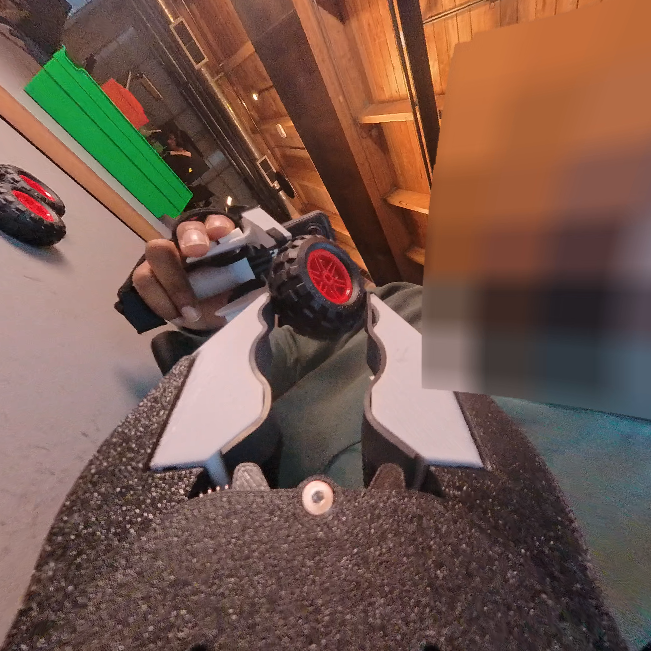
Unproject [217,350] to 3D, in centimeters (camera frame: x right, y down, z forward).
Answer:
(-3.8, 0.9, 9.5)

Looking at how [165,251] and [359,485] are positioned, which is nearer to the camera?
[165,251]

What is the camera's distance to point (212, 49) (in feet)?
16.024

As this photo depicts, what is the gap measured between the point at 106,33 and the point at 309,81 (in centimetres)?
328.0

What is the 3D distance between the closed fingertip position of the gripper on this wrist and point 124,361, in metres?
0.204

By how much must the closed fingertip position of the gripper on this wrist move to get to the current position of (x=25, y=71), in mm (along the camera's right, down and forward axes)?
(-655, -540, 444)

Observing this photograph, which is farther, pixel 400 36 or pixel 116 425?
pixel 400 36

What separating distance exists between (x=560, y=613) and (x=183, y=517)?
0.061 m

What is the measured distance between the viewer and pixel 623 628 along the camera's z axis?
0.508ft

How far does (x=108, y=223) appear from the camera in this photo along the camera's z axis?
0.460 metres

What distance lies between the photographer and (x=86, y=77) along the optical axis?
48.3cm

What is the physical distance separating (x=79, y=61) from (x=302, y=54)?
327.1 centimetres

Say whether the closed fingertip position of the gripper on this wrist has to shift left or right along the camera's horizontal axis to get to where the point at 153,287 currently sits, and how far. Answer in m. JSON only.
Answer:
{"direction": "left", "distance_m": 0.136}

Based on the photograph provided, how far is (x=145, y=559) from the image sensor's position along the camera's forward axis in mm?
44

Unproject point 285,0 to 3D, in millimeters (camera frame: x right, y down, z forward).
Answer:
(-424, -3490, 2930)

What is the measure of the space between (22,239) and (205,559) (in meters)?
0.332

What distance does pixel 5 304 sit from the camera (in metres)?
0.183

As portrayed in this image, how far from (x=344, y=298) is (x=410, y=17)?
10.439 ft

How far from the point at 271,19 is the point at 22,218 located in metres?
4.499

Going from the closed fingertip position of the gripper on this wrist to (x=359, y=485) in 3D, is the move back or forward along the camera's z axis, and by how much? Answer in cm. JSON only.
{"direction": "forward", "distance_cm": 10.8}

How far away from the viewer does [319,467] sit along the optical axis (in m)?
0.282

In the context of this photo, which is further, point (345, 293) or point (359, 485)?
point (359, 485)

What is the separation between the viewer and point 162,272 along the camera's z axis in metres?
0.206

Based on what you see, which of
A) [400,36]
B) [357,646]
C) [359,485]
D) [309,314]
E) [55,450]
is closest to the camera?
[357,646]

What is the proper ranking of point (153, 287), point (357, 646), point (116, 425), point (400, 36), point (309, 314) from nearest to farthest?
1. point (357, 646)
2. point (309, 314)
3. point (116, 425)
4. point (153, 287)
5. point (400, 36)

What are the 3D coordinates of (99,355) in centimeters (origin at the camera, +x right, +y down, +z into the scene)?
(-18.4, 2.4, 22.1)

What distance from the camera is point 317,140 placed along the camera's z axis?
4039 mm
